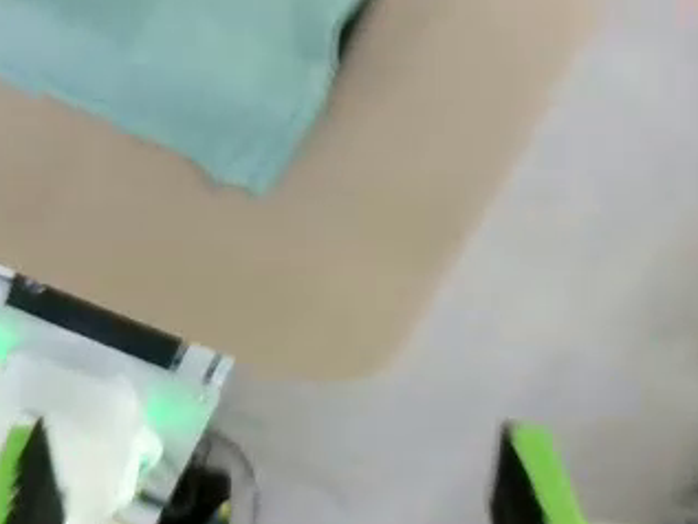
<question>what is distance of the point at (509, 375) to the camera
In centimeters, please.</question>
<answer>159.5 cm</answer>
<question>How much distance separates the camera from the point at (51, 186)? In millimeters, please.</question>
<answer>443 mm</answer>
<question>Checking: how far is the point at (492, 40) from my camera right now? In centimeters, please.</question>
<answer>42.8 cm</answer>
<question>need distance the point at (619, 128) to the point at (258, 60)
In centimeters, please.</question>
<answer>112.7 cm</answer>
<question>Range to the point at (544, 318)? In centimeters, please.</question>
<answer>154.3 cm</answer>
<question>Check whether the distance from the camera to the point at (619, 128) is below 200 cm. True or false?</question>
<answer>True</answer>
